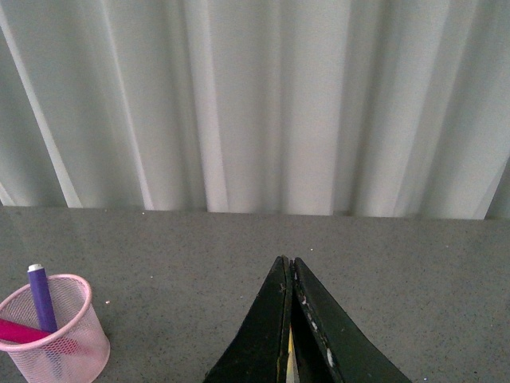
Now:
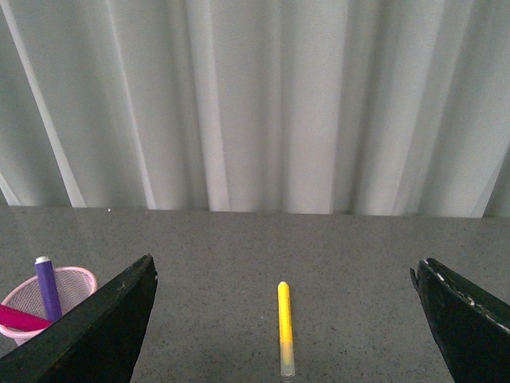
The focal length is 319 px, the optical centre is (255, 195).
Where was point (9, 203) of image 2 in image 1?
[4, 204]
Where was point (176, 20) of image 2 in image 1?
[173, 17]
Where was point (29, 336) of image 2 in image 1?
[20, 348]
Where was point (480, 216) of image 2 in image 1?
[482, 218]
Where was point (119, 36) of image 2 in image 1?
[114, 33]
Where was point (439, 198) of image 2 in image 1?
[440, 199]
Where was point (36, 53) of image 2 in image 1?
[28, 51]
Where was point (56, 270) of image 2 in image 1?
[49, 277]
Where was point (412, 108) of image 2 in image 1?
[415, 108]
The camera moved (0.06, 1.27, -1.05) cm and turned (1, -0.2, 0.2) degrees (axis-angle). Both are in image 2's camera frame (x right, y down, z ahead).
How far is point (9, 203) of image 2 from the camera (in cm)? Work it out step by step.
In image 1: (4, 204)
Lens distortion: small
Corrected for the turn = (4, 204) rotated by (-1, 0.2, -0.2) degrees = (6, 210)
Parallax in y = 210 - 203 = 7 px, too small to triangulate
Estimated depth ≈ 68.2 cm
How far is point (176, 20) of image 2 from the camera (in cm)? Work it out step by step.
In image 1: (173, 17)
Lens distortion: small
Corrected for the turn = (173, 17) rotated by (-1, 0.2, -0.2) degrees = (174, 25)
Parallax in y = 25 - 20 = 5 px, too small to triangulate
Estimated depth ≈ 50.2 cm
